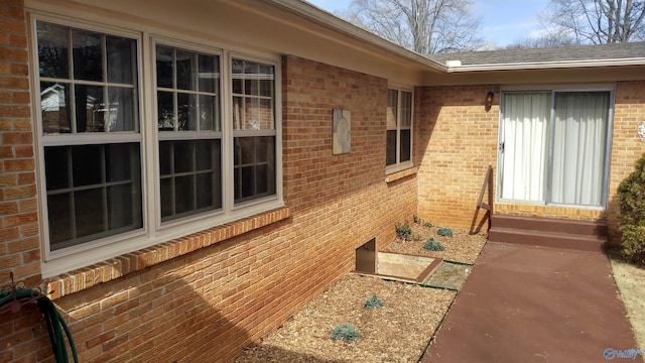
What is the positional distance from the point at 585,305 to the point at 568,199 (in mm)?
3486

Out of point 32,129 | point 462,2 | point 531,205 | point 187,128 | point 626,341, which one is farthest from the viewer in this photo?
point 462,2

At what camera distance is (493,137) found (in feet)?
29.9

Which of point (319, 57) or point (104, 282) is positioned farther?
point (319, 57)

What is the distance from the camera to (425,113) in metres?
9.60

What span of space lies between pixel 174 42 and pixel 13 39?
125 centimetres

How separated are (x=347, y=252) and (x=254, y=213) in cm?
230

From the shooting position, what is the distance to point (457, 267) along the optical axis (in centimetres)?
721

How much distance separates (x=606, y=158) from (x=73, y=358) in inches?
331

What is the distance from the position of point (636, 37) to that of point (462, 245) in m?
21.8

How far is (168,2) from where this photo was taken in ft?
11.3

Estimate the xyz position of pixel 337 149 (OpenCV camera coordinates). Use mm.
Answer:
(177, -385, 6094)

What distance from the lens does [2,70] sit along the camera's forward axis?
95.3 inches

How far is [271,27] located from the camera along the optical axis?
461 cm

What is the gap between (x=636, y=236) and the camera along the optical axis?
7.05m

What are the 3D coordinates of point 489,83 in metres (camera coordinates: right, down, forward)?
(2.97, -1.75, 8.96)

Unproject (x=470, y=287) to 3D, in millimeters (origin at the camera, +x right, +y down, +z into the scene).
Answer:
(1846, 1329, 6281)

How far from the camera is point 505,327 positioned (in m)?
5.16

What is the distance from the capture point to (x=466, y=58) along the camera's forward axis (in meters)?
10.2

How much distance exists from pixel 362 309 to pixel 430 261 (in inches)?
87.8

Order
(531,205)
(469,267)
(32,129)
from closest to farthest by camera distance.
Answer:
(32,129) → (469,267) → (531,205)

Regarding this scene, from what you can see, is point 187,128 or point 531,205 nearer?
point 187,128

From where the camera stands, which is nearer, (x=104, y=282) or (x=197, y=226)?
(x=104, y=282)
